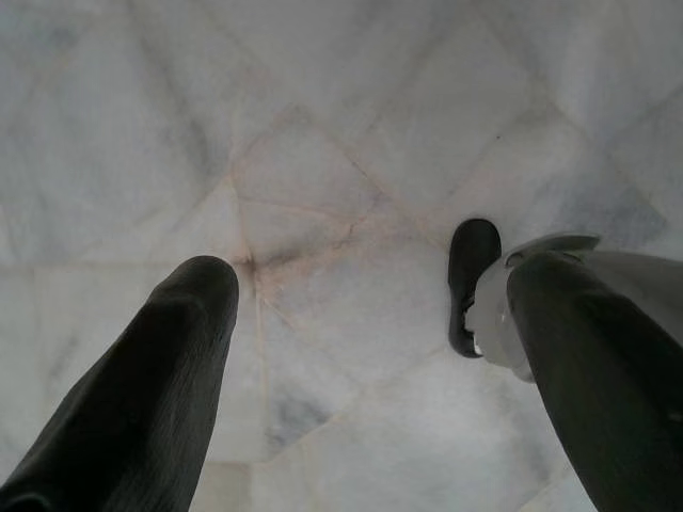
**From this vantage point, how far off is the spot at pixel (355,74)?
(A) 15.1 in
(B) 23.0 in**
B

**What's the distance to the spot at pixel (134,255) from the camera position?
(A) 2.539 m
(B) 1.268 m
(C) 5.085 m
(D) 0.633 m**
D

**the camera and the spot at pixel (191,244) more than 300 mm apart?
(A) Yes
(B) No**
A

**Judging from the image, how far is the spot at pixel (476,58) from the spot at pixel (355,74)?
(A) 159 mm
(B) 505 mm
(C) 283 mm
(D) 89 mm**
A

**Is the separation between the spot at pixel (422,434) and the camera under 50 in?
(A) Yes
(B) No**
A

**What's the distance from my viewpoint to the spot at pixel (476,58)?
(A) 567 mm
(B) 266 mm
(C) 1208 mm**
A

